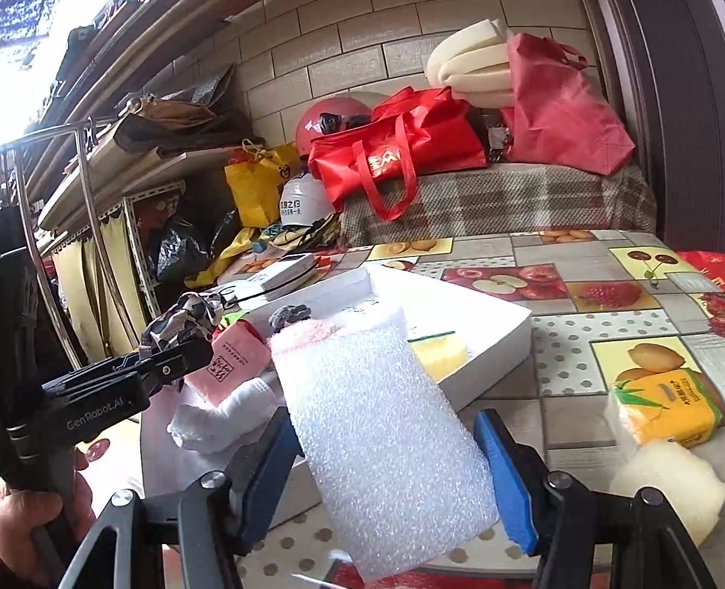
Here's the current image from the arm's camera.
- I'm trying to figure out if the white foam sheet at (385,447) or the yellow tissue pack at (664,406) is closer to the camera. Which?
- the white foam sheet
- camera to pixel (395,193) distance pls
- 73.6 cm
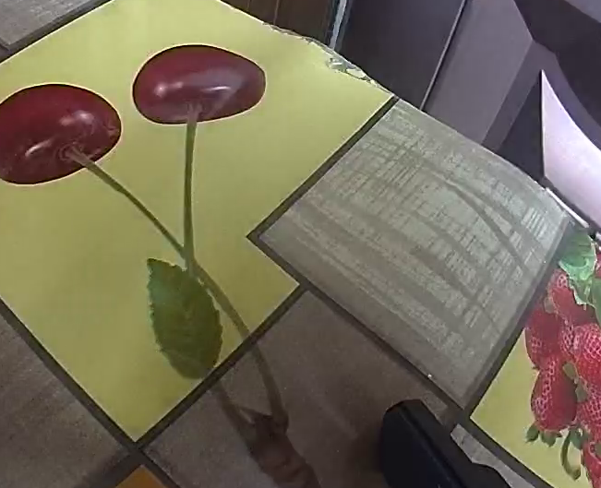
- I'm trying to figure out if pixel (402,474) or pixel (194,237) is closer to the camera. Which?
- pixel (402,474)
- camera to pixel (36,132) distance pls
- 14.3 cm
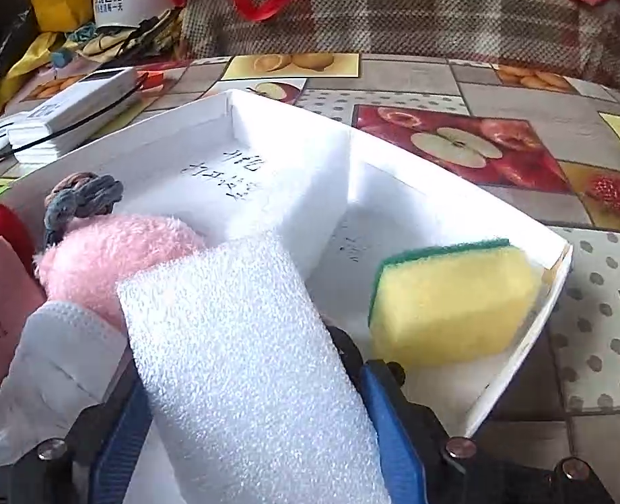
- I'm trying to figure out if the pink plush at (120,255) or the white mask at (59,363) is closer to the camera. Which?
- the white mask
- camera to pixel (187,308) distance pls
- 11.3 cm
